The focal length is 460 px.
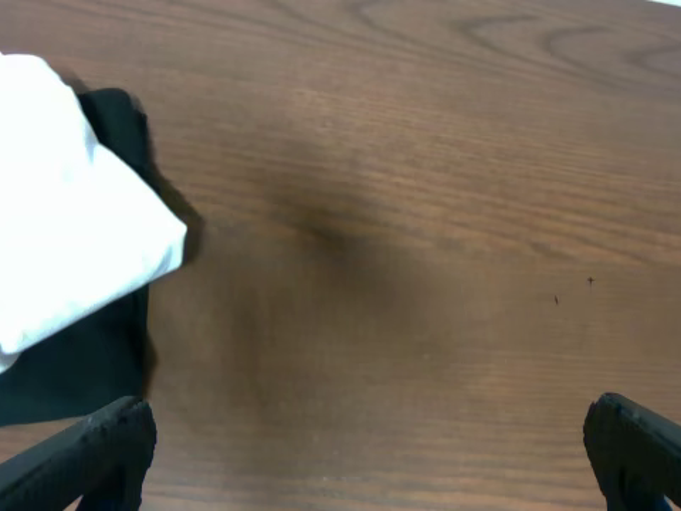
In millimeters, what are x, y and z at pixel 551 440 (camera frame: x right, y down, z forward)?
(142, 125, 300)

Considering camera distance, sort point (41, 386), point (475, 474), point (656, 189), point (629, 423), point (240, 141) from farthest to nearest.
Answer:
point (656, 189), point (240, 141), point (475, 474), point (41, 386), point (629, 423)

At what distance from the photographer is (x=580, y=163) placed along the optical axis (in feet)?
1.32

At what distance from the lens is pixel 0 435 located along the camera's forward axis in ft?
0.87

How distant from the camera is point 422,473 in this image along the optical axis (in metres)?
0.28

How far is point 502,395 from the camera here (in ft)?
1.01

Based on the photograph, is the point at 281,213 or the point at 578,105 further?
the point at 578,105

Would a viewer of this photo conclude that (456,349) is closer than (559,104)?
Yes

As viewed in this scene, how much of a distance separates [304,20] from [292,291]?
26.4 centimetres

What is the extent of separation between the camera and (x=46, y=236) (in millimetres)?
235

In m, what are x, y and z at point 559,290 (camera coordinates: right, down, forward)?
(0.171, 0.027, 0.347)

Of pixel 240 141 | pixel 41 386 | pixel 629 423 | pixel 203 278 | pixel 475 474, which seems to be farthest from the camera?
pixel 240 141

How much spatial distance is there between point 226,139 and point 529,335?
0.897 ft

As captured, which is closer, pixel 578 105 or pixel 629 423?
pixel 629 423

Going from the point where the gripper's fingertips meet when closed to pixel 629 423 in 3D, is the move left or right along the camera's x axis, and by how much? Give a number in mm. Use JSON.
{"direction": "right", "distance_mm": 45}

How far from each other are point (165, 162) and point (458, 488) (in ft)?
0.99

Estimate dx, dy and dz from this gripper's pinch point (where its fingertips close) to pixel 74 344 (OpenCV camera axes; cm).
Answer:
(-14.6, 1.3, 15.7)

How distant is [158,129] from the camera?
35.9 centimetres

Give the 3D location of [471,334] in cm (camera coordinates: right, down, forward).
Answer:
(9.4, 5.6, 32.3)

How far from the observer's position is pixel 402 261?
0.34 meters

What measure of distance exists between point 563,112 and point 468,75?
0.10m

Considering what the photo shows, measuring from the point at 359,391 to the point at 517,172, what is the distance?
230 millimetres

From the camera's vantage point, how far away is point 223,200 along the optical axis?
0.34 metres

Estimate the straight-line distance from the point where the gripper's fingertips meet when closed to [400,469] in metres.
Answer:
0.21

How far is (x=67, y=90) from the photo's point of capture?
29.7 cm

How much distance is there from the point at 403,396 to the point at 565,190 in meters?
0.23

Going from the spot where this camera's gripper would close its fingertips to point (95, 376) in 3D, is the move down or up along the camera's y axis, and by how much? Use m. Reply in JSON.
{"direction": "down", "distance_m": 0.030}
